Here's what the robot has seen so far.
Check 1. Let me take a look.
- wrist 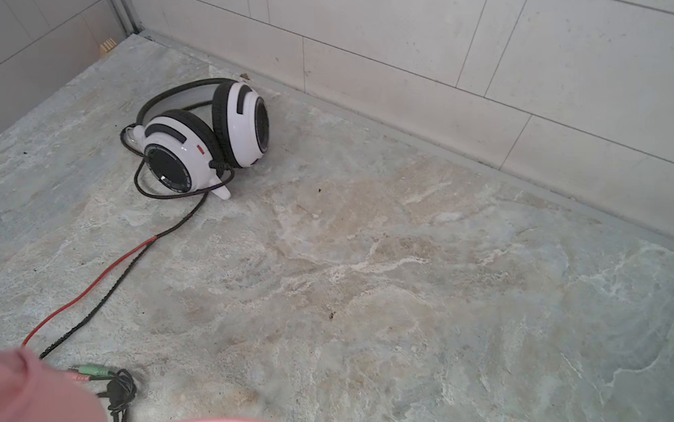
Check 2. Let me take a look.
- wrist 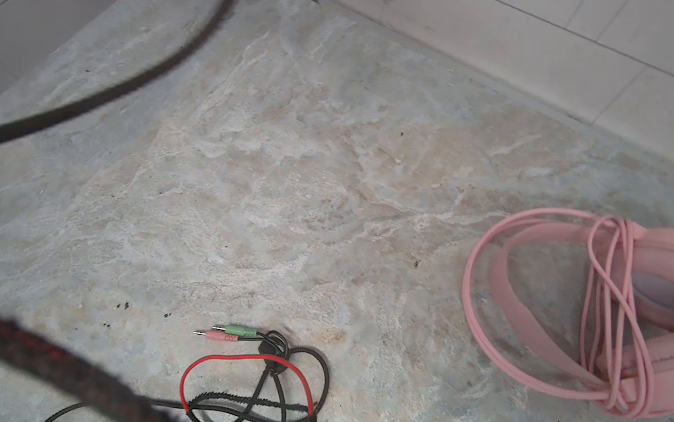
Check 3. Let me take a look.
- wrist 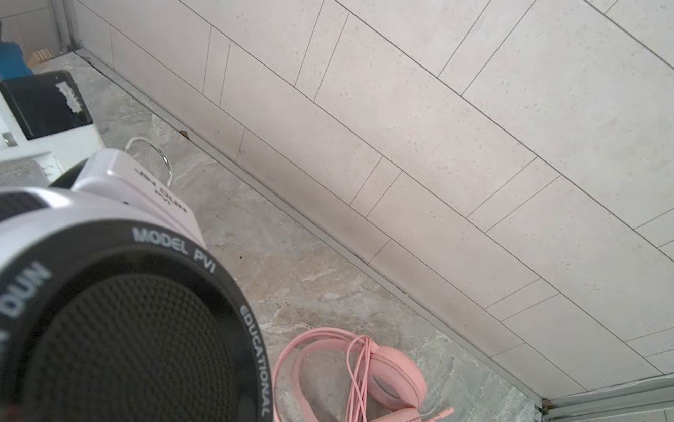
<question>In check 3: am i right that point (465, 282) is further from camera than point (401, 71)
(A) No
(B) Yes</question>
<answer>(B) Yes</answer>
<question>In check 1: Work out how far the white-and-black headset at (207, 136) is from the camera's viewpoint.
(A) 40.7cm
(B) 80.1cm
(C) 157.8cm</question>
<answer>(A) 40.7cm</answer>
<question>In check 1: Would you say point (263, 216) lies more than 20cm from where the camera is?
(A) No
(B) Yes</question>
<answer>(B) Yes</answer>
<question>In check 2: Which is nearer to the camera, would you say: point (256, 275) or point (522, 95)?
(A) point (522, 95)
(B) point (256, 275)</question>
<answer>(B) point (256, 275)</answer>
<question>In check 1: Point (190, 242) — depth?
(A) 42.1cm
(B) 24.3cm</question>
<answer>(A) 42.1cm</answer>
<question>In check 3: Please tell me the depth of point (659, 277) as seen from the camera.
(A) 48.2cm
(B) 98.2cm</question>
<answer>(A) 48.2cm</answer>
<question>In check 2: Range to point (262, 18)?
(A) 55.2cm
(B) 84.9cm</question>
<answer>(A) 55.2cm</answer>
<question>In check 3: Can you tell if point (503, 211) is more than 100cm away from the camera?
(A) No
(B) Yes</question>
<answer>(A) No</answer>
